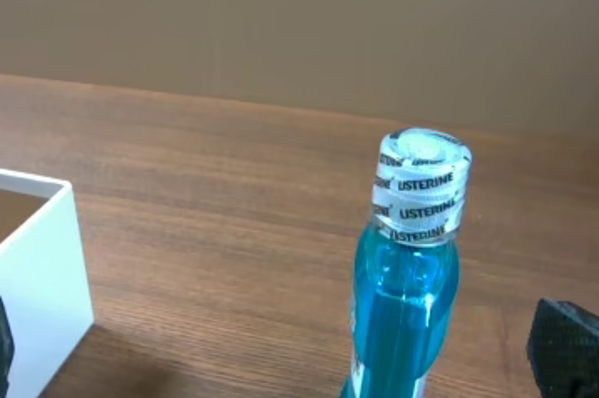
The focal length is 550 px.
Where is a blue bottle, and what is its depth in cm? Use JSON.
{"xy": [407, 273], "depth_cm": 18.0}
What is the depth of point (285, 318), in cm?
34.4
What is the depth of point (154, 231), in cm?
42.0
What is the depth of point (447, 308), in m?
0.19
